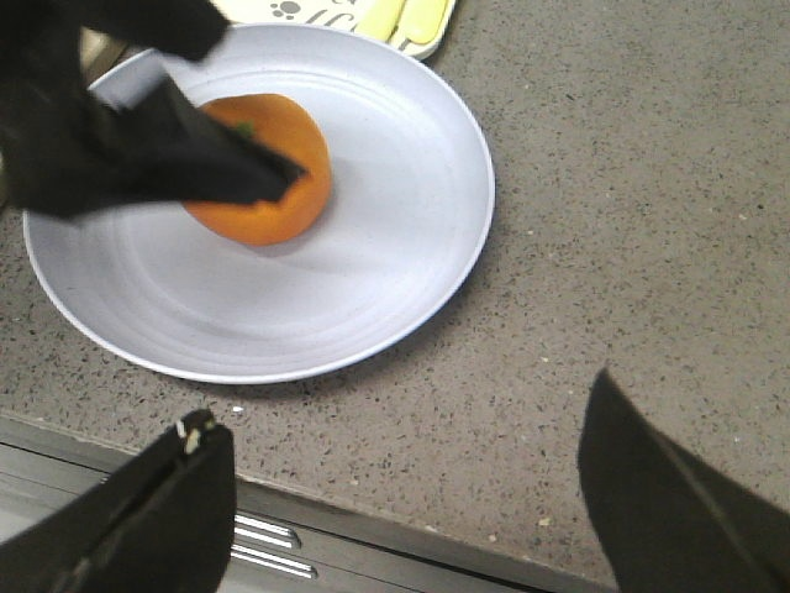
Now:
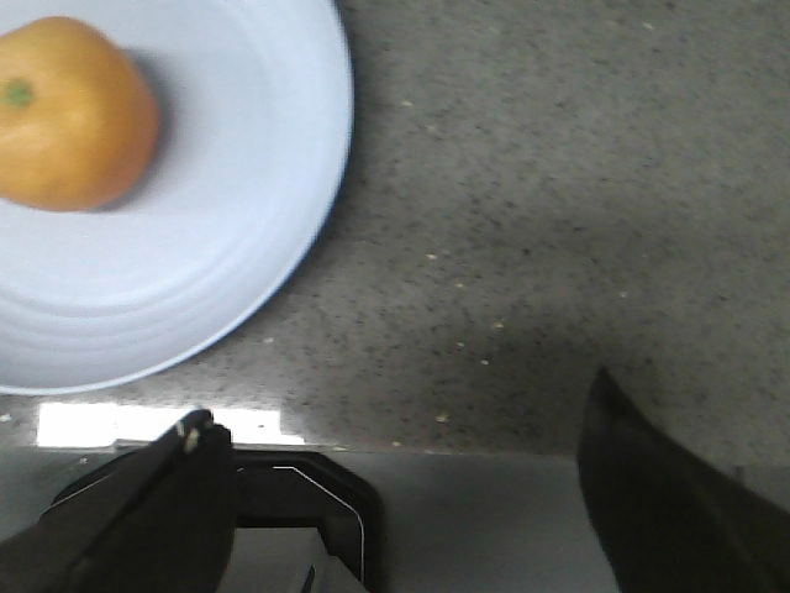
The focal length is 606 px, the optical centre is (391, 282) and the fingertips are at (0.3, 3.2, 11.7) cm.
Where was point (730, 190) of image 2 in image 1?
out of view
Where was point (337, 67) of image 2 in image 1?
[483, 183]
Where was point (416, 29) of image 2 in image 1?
[543, 183]
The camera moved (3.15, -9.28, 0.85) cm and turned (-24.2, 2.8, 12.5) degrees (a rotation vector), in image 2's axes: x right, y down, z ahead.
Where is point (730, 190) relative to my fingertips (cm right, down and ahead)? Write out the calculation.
Match in image 1: out of view, so can't triangulate
Estimated depth ≈ 28.6 cm
Right of the camera ≈ 15.8 cm
Down from the camera ≈ -4.3 cm
From the fingertips = (right, down, depth) - fingertips = (15.8, -4.3, 28.6) - (0.3, 3.2, 11.7) = (15.5, -7.5, 16.9) cm
Between the fingers? no
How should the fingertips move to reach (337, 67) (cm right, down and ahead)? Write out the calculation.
Match in image 1: (483, 183)
Lens distortion: small
Without the rotation = (483, 183) rotated by (24.2, -2.8, -12.5) degrees = (408, -134)
Disparity in y = -134 - 67 = -201 px
Pixels from centre = -134 - 282 = -416 px
Depth = (focal length · move down - pixels from centre · move ahead) / disparity = (606 · (-9.28) - (-416) · 0.85) / (-201) = (-5623.68 - (-353.6)) / (-201) = -5270.08 / (-201) = 26.2 cm
Right of the camera = (x - centre x) · depth / focal length = (337 - 391) · 26.2 / 606 = -2.3 cm
Down from the camera = (y - centre y) · depth / focal length = (67 - 282) · 26.2 / 606 = -9.3 cm
From the fingertips = (right, down, depth) - fingertips = (-2.3, -9.3, 26.2) - (0.3, 3.2, 11.7) = (-2.6, -12.5, 14.5) cm
Between the fingers? no
